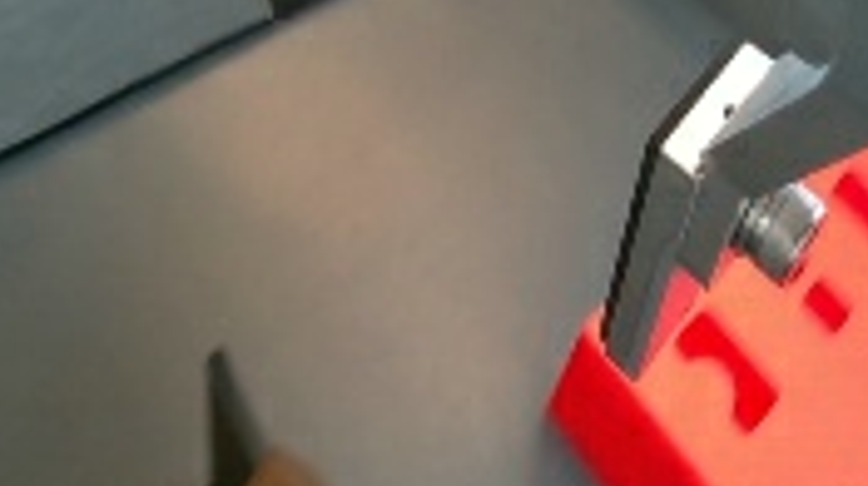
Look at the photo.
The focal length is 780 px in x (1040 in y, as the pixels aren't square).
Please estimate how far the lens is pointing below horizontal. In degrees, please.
47°
